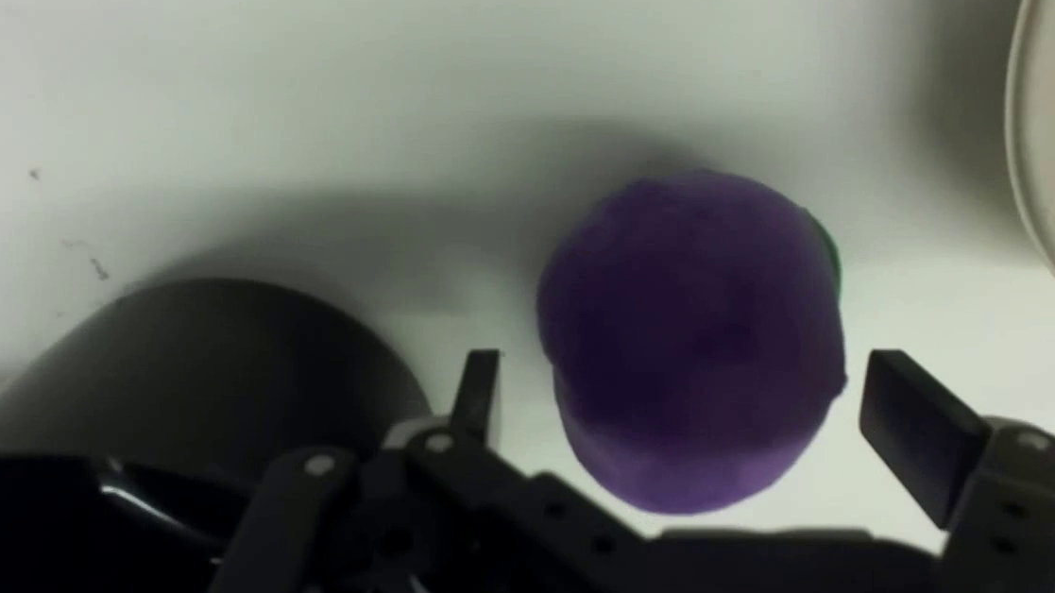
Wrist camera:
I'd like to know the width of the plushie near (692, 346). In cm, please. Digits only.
6.0
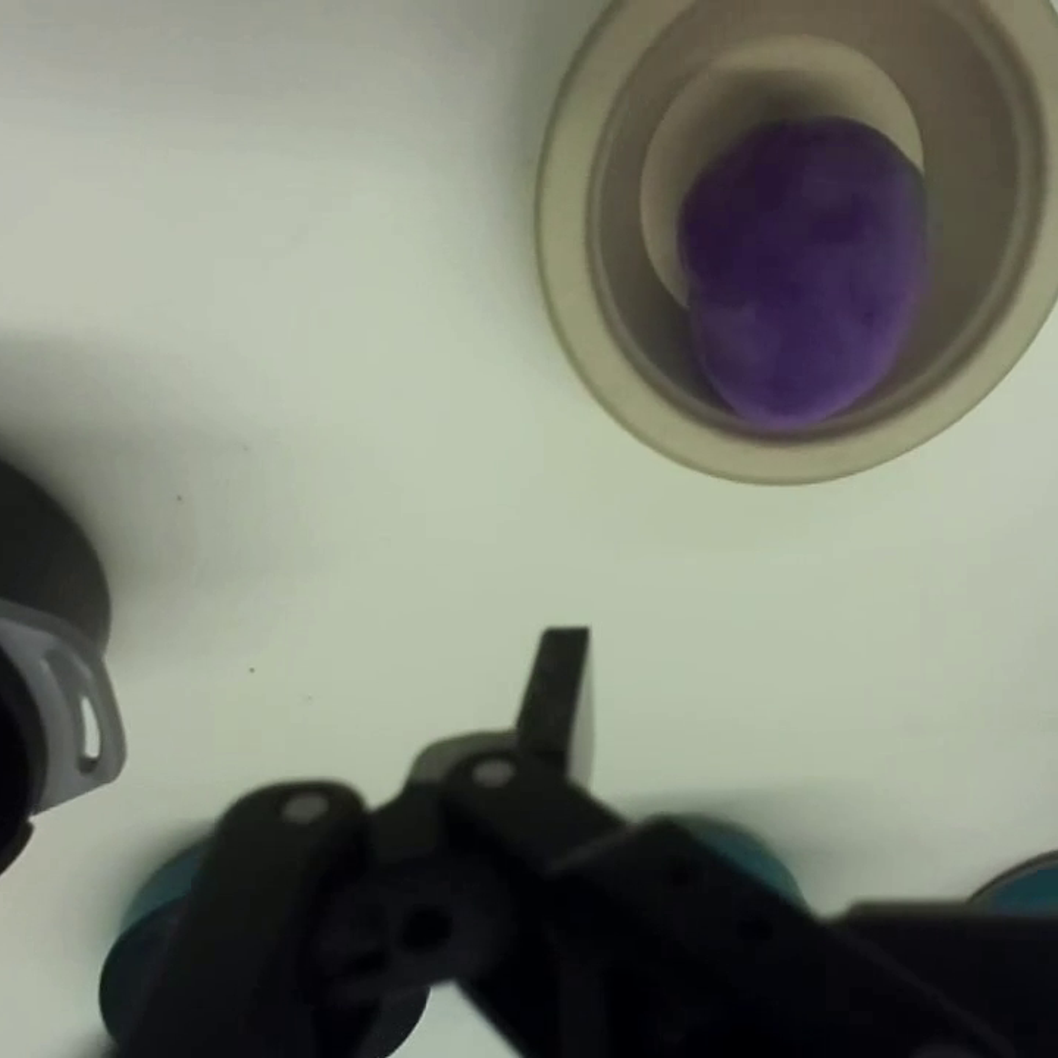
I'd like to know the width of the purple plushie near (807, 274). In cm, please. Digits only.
6.3
